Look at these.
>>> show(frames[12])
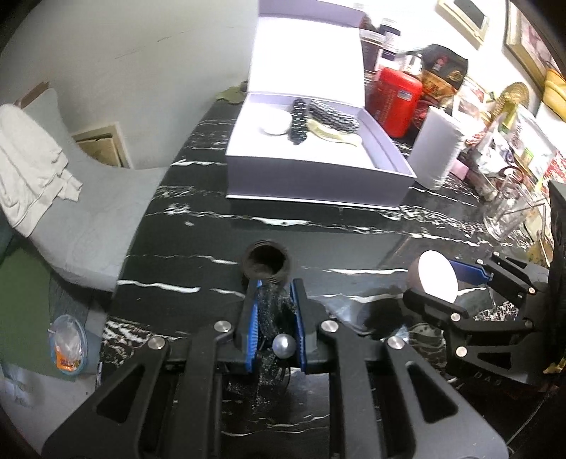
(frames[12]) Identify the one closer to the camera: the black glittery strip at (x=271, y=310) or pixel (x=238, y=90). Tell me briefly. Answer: The nearer one is the black glittery strip at (x=271, y=310).
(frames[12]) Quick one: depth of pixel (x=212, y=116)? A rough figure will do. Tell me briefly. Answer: Around 39 cm.
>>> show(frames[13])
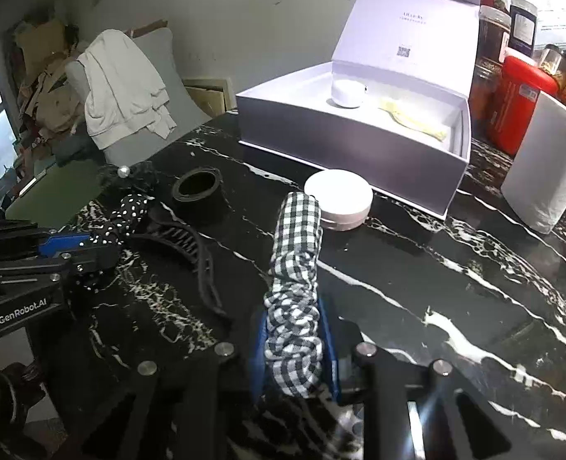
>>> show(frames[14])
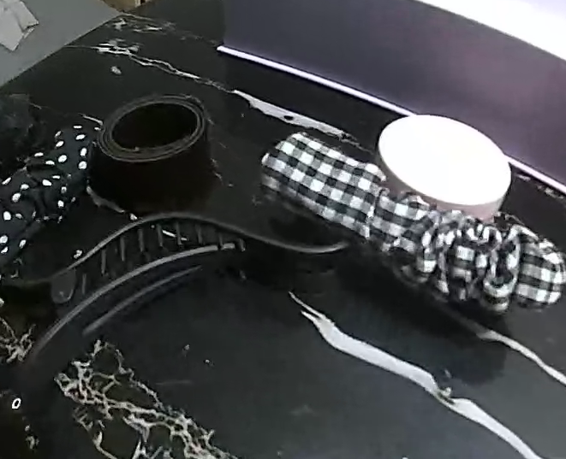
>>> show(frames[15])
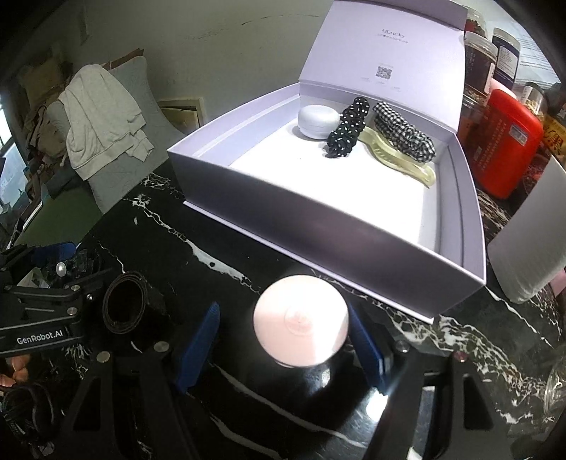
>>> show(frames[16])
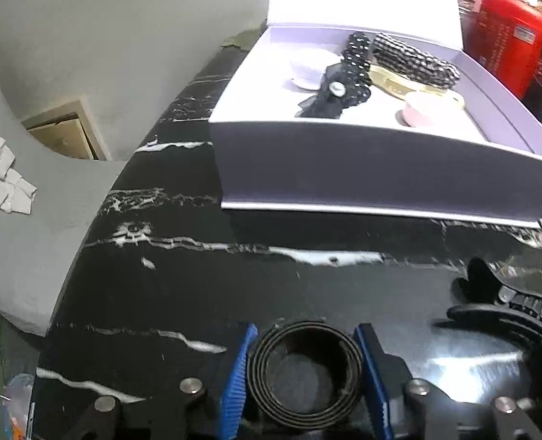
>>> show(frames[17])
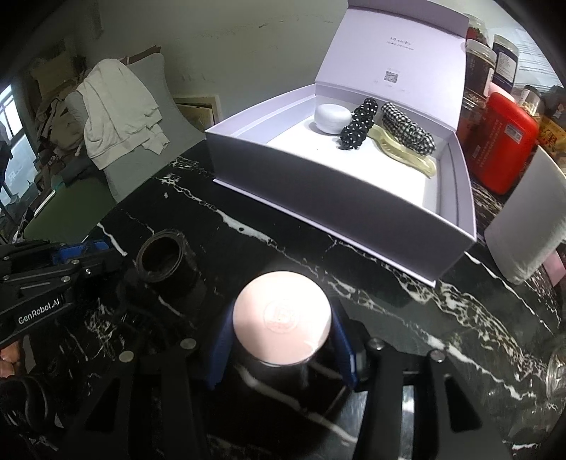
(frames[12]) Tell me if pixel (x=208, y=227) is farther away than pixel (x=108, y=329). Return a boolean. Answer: true
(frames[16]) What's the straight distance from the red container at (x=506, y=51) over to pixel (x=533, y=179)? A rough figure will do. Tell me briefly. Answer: It's about 26 cm.
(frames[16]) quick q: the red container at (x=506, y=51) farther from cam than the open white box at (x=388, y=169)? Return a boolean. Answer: true
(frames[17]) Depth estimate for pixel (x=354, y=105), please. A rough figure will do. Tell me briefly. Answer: Around 26 cm.
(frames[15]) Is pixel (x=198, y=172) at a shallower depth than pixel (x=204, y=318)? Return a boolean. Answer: false
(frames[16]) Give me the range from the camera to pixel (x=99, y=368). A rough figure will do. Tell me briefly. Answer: 12 cm from the camera.
